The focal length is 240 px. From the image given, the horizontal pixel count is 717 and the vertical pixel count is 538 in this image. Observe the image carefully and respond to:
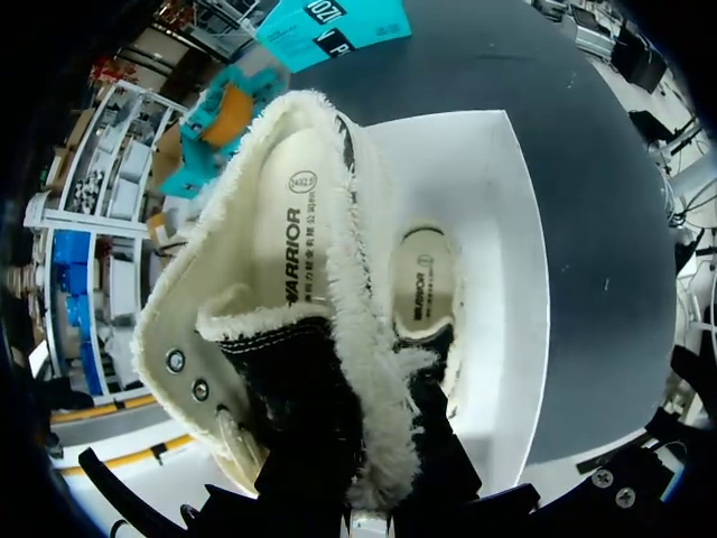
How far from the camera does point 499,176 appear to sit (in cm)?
21.1

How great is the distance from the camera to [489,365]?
0.238 meters

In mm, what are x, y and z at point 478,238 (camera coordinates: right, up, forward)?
(132, 44, 250)

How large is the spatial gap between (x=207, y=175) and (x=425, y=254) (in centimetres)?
160.0

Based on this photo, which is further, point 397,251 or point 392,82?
point 392,82

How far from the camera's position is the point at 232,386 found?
3.06 inches

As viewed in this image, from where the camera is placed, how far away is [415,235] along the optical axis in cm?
24.4

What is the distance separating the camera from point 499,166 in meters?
0.198

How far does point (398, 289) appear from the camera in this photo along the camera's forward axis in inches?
10.00

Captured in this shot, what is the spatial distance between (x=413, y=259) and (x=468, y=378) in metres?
0.158

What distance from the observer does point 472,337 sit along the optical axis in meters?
0.249

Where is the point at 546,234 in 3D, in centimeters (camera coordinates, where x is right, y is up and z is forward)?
(21.6, 4.9, 21.9)

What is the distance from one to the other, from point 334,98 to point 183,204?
1.708 meters

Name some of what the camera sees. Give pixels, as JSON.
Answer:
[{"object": "fleece-lined shoe", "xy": [304, 337]}]

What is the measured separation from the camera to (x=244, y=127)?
48.28 inches

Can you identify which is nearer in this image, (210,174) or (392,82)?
(392,82)

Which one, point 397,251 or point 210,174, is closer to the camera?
point 397,251

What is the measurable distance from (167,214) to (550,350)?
2.258 m
